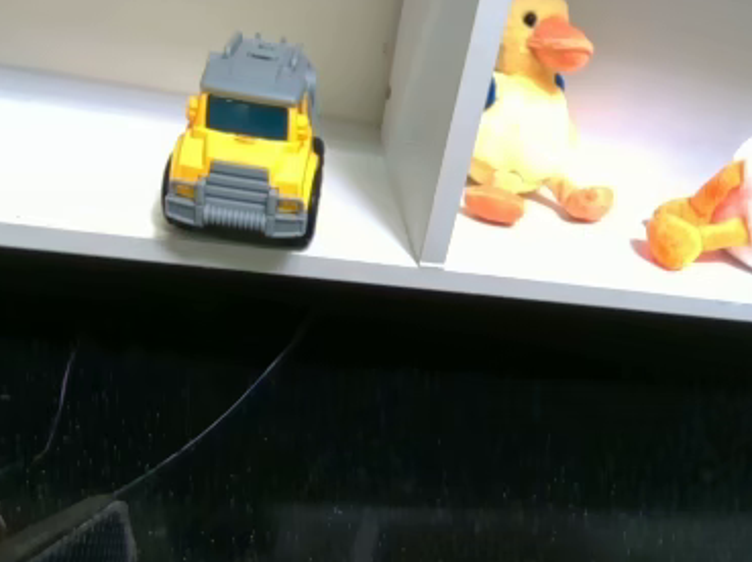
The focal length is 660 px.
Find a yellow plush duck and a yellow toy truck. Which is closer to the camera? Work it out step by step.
Yellow plush duck: at (547, 49), depth ≈ 34.7 cm
Yellow toy truck: at (243, 172), depth ≈ 25.2 cm
Depths: 25.2 < 34.7
Closer to the camera: yellow toy truck
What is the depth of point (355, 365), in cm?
37.9
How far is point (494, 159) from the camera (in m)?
0.36
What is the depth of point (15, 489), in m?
0.27
